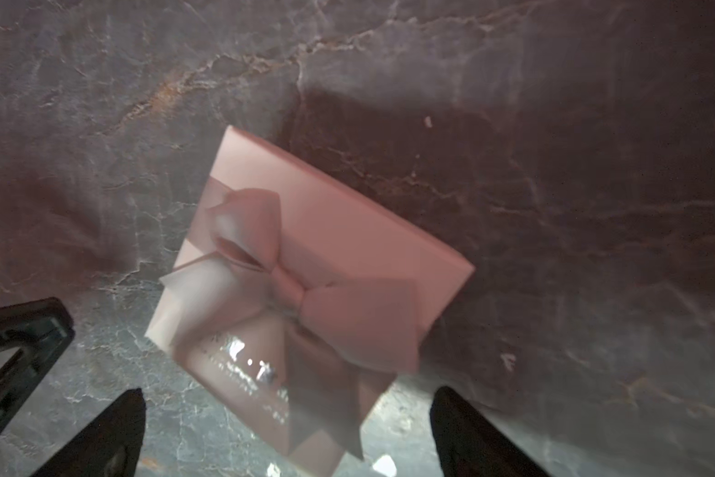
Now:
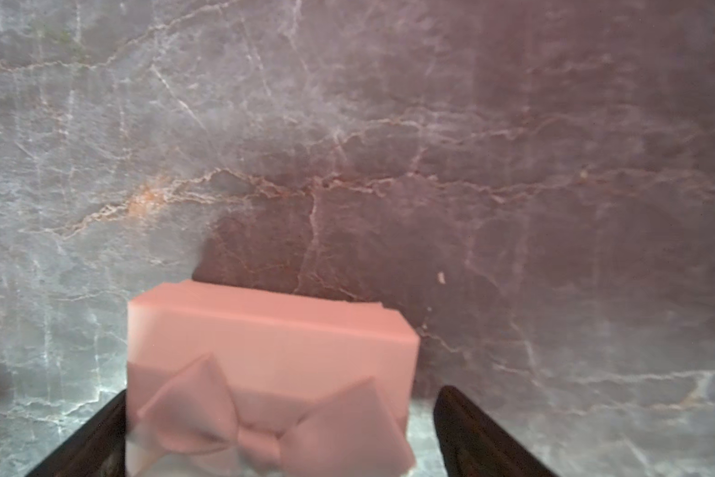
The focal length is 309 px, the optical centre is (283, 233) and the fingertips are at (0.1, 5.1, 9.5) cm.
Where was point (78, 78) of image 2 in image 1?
[112, 4]
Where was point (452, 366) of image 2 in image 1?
[444, 213]
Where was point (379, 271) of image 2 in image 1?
[364, 125]
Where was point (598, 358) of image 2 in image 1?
[620, 188]
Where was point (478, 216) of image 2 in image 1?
[464, 50]
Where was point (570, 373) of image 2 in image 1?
[585, 209]
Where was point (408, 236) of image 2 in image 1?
[391, 85]
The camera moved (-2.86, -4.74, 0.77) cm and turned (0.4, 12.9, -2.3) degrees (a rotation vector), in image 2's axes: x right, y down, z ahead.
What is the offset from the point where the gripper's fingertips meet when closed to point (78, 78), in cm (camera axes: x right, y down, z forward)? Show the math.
In image 1: (112, 4)
Lens distortion: small
With the camera's turn undone = (112, 4) rotated by (-0.4, -12.9, 2.3) degrees = (19, -40)
Parallax in y = -40 - 78 = -118 px
Pixels from centre = -40 - 233 = -273 px
Depth = (focal length * move down - pixels from centre * move ahead) / parallax = (309 * (-4.74) - (-273) * 0.77) / (-118) = (-1464.66 - (-210.21)) / (-118) = -1254.45 / (-118) = 10.6 cm
Right of the camera: about -7.0 cm
Down from the camera: about -5.0 cm
Offset = (right, down, depth) - fingertips = (-7.0, -5.0, 10.6) - (0.1, 5.1, 9.5) = (-7.1, -10.1, 1.1) cm
Would the fingertips close on that exact spot? no
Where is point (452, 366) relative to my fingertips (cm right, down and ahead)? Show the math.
In image 1: (444, 213)
Lens distortion: small
With the camera's turn undone = (444, 213) rotated by (-0.4, -12.9, 2.3) degrees = (364, 221)
Parallax in y = 221 - 366 = -145 px
Pixels from centre = 221 - 233 = -12 px
Depth = (focal length * move down - pixels from centre * move ahead) / parallax = (309 * (-4.74) - (-12) * 0.77) / (-145) = (-1464.66 - (-9.24)) / (-145) = -1455.42 / (-145) = 10.0 cm
Right of the camera: about 5.5 cm
Down from the camera: about 4.0 cm
Offset = (right, down, depth) - fingertips = (5.5, 4.0, 10.0) - (0.1, 5.1, 9.5) = (5.4, -1.1, 0.5) cm
Would the fingertips close on that exact spot? no
